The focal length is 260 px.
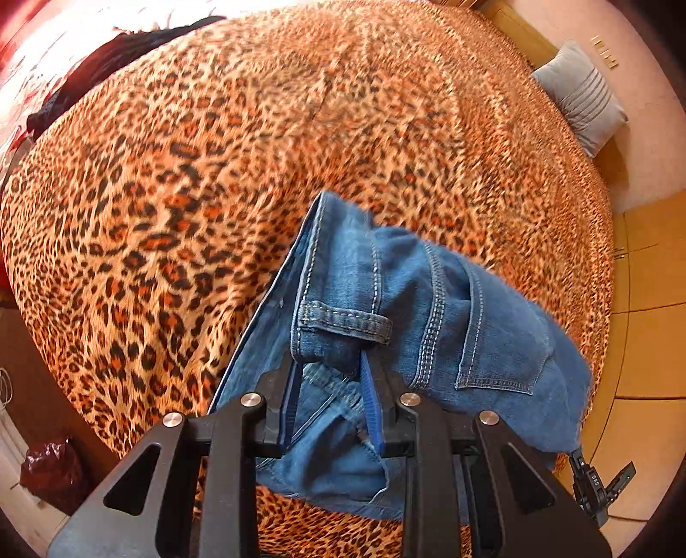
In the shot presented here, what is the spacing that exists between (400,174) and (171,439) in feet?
0.97

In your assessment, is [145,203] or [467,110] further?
[467,110]

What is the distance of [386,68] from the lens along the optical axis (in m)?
0.30

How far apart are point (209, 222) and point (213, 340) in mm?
94

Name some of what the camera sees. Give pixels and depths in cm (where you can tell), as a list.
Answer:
- bedspread [214,171]: 20.2 cm
- pants [411,309]

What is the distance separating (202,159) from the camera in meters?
0.20

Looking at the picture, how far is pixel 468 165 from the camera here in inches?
12.45

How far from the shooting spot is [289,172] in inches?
8.84

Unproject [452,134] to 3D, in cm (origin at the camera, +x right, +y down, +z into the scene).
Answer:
(17.9, -21.8, 31.8)

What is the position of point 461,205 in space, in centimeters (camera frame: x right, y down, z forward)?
(16.5, -9.7, 29.7)

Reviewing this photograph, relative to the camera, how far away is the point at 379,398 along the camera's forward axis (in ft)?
0.25

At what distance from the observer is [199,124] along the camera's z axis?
202 millimetres

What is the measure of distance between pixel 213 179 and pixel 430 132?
28.1cm

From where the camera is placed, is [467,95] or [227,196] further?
[467,95]

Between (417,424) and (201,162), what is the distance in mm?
244

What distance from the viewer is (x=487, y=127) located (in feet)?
1.20

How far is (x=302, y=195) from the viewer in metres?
0.23

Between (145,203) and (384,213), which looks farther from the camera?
(384,213)
